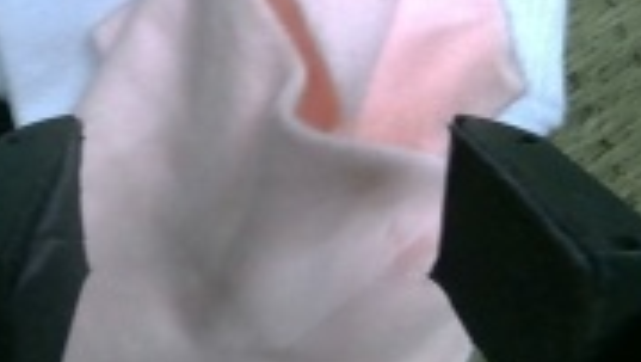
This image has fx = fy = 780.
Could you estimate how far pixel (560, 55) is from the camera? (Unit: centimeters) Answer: about 22.5cm
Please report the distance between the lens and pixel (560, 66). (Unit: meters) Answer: about 0.224m
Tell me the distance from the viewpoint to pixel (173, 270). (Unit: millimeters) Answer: about 145mm
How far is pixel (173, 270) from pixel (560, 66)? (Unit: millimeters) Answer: about 131mm
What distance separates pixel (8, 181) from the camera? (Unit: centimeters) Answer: about 8.2cm
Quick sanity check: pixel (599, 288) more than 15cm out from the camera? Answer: no
